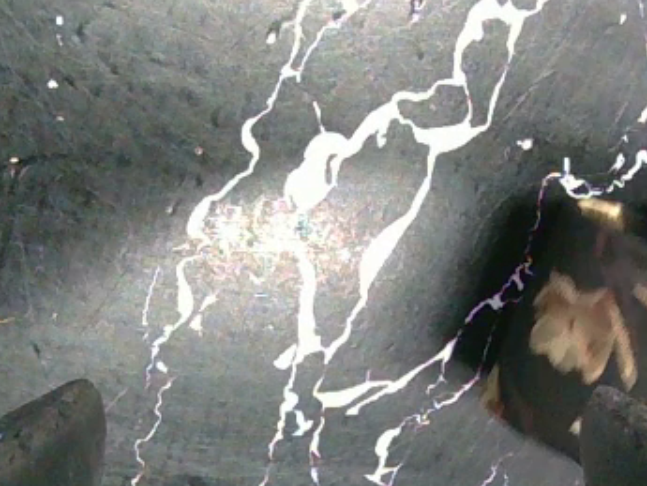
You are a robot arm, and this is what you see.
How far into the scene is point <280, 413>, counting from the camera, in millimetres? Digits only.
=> 216
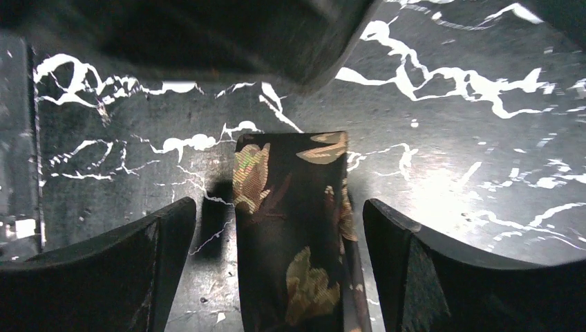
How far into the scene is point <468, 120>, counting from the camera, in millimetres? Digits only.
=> 165
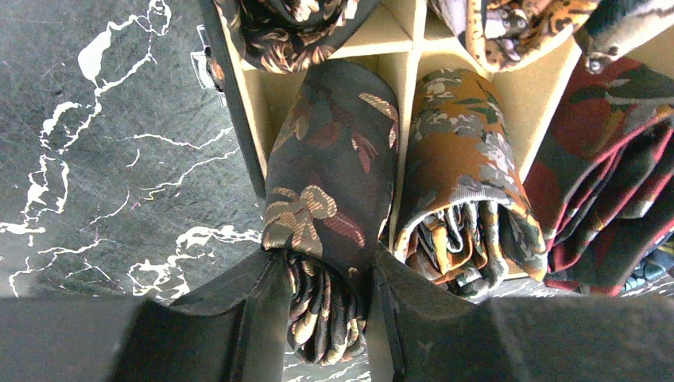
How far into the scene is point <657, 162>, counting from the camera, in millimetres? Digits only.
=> 142
